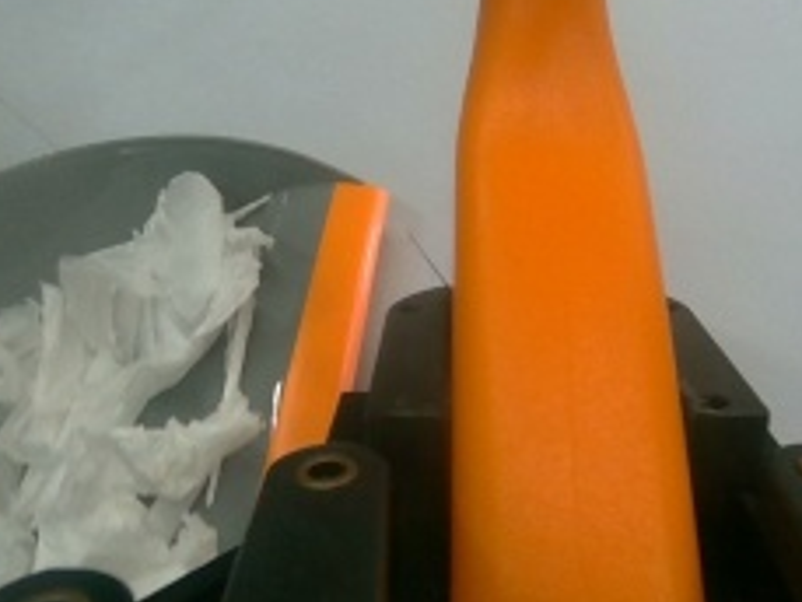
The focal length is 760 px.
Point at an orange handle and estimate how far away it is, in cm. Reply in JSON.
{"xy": [576, 596], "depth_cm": 6.7}
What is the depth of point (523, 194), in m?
0.088
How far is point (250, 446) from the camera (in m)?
0.215
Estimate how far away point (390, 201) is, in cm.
26.6
